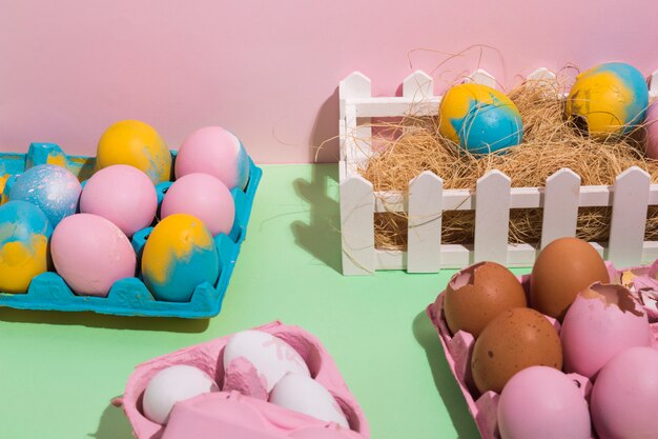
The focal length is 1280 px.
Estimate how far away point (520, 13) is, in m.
0.894
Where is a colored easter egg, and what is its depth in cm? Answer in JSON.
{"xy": [179, 258], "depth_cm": 74.6}
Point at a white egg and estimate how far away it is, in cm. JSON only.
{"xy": [265, 356], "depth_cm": 64.9}
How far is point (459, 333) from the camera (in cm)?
69.7
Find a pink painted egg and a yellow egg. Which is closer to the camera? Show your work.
Pink painted egg: pixel (601, 327), depth ≈ 65.3 cm
Yellow egg: pixel (135, 150), depth ≈ 83.7 cm
Compare the depths: 65.3 < 83.7
Closer to the camera: pink painted egg
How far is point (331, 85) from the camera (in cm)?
92.2
